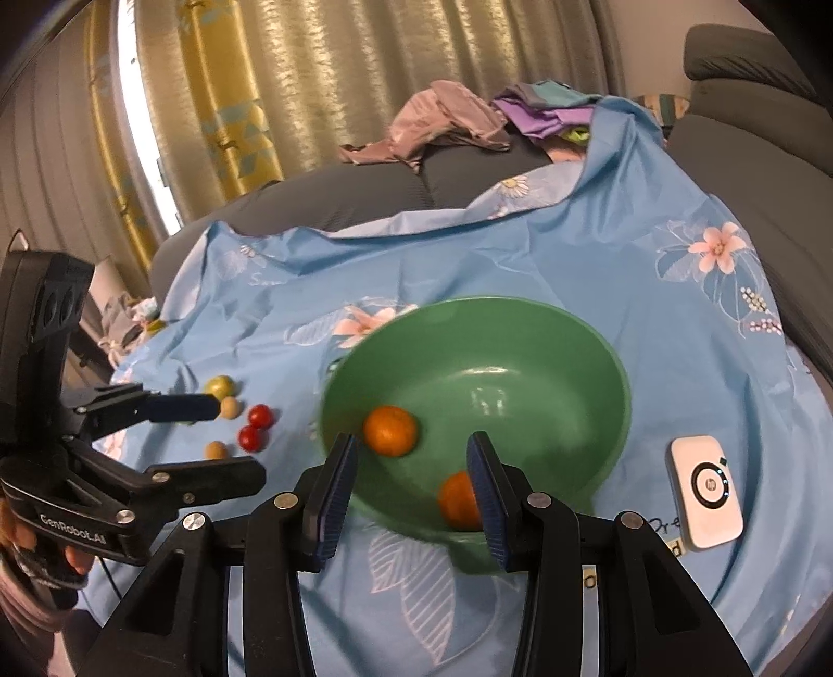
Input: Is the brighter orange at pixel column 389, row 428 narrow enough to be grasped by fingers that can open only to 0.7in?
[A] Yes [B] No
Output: B
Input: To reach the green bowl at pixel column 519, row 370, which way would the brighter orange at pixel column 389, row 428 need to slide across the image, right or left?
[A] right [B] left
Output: A
